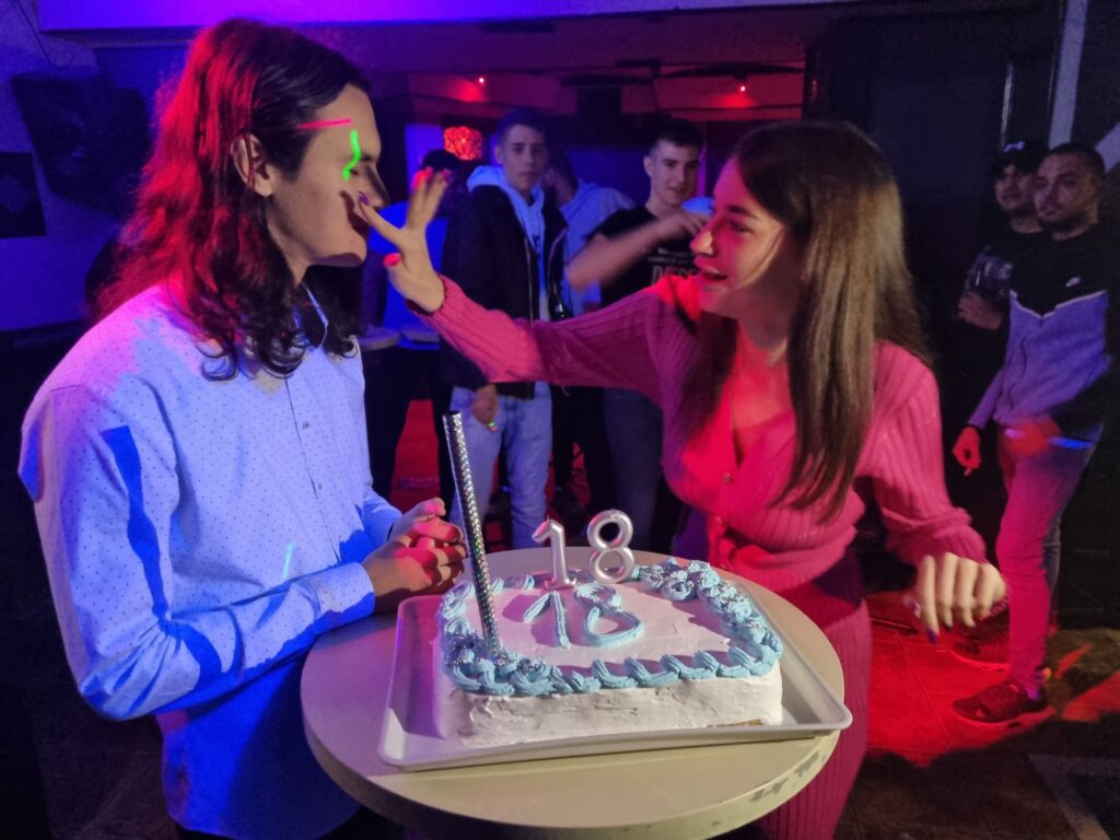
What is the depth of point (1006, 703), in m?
2.583
